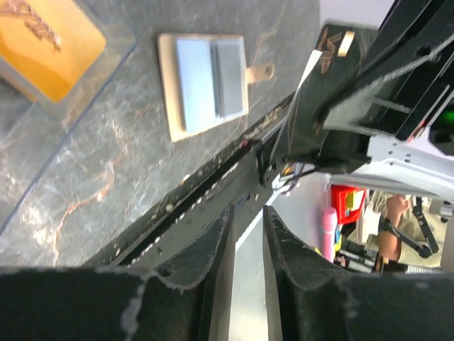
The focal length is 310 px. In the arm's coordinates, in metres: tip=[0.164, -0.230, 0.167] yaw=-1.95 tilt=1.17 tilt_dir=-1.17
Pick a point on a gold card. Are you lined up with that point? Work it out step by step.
Gold card: pixel (40, 32)
Spot straight below the gripper: (64, 176)
Offset right in the picture ≈ -0.026 m
Offset up in the picture ≈ 0.092 m
Picture right, in the arm's axes = (cos(yaw), sin(yaw)) = (cos(-1.95), sin(-1.95)) = (-0.370, -0.929)
Picture up, in the arm's axes = (-sin(yaw), cos(yaw)) = (0.929, -0.370)
Move = offset right × picture right + offset up × picture up = -0.026 × (-0.370, -0.929) + 0.092 × (0.929, -0.370) = (0.095, -0.010) m
Goal = tip + move = (0.164, -0.230) + (0.095, -0.010) = (0.259, -0.240) m
Distance to move = √(0.095² + (-0.010)²) = 0.096 m
Lined up (within 0.02 m)? 0.096 ≥ 0.02, so no
